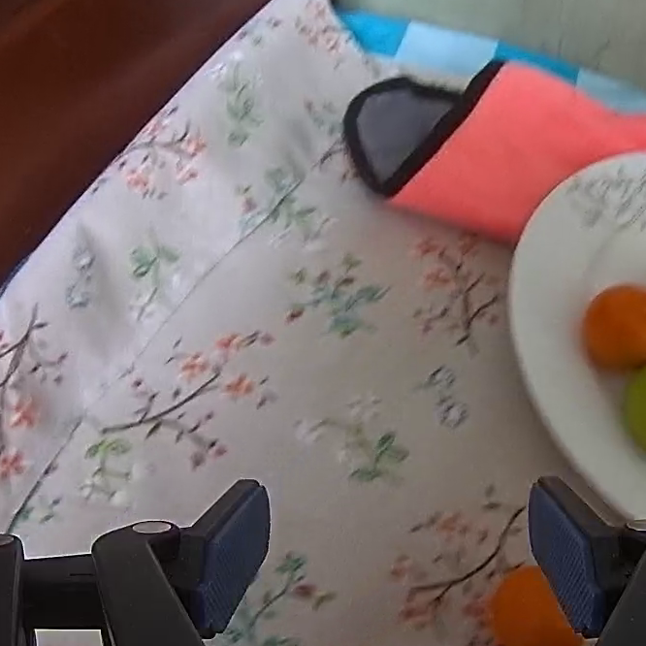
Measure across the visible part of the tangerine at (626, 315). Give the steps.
Real span ≈ 3.1 cm
Endpoints: (626, 285), (626, 370)
Span in the image = 370 − 285 = 85 px
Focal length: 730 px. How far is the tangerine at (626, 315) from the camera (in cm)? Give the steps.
Distance = focal length × real span / span in the image = 730 × 3.1 / 85 = 26.6 cm
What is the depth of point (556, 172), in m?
0.317
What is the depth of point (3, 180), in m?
0.229
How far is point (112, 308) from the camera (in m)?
0.263
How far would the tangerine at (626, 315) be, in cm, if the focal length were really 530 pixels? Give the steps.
Distance = focal length × real span / span in the image = 530 × 3.1 / 85 = 19.3 cm
